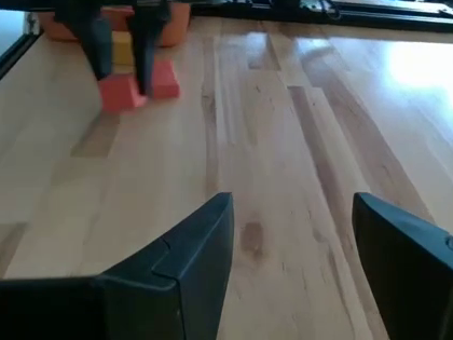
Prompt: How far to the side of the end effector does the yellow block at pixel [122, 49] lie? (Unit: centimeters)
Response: 17.9 cm to the left

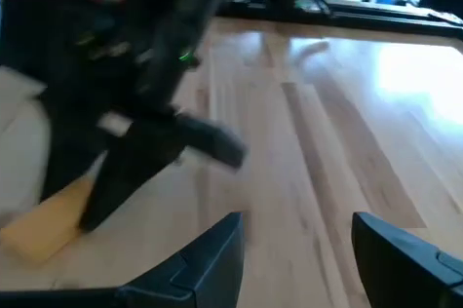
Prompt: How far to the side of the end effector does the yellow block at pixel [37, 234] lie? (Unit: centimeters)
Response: 15.6 cm to the left

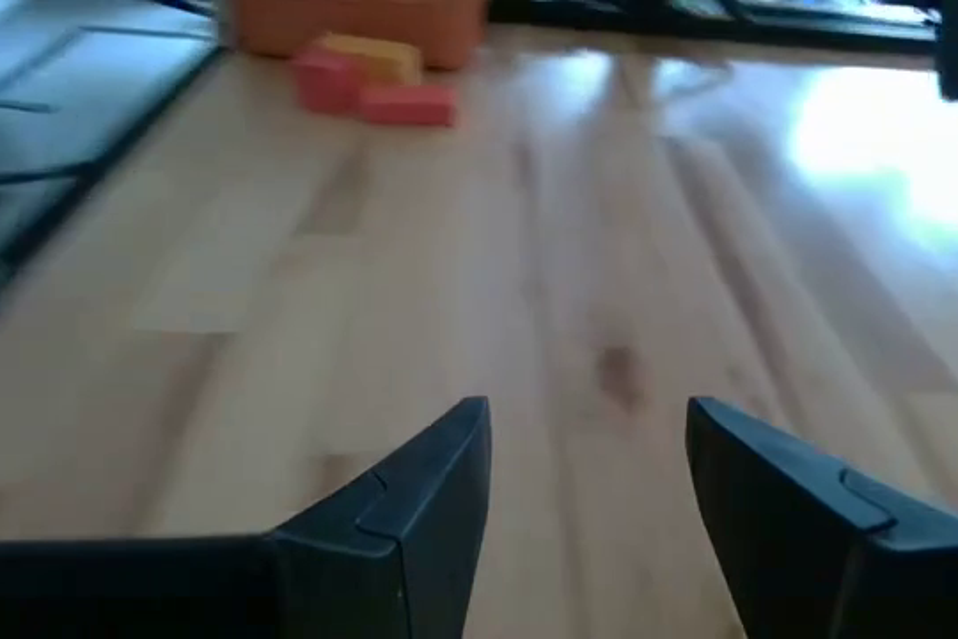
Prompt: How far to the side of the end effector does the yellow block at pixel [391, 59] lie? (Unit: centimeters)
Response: 11.3 cm to the left

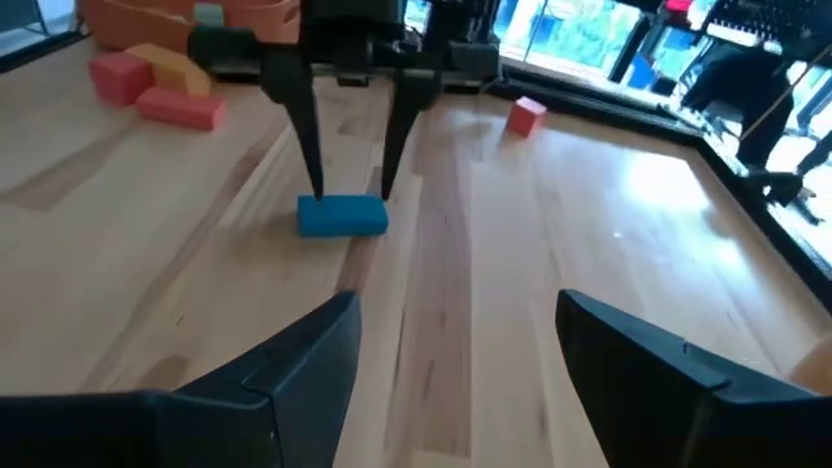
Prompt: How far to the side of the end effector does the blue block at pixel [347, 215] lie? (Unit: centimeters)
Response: 6.4 cm to the left

